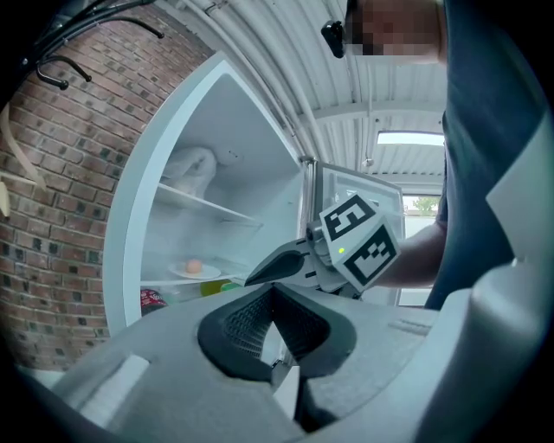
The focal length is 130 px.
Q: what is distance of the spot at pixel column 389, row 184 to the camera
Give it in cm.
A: 50.0 cm
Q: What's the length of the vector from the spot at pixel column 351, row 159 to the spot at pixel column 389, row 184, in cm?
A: 223.6 cm
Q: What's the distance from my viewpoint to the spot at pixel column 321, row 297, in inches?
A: 3.2 in
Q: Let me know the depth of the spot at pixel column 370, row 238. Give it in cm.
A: 9.9 cm
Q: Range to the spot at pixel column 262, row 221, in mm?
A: 542 mm
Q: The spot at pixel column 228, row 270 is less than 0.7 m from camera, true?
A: yes
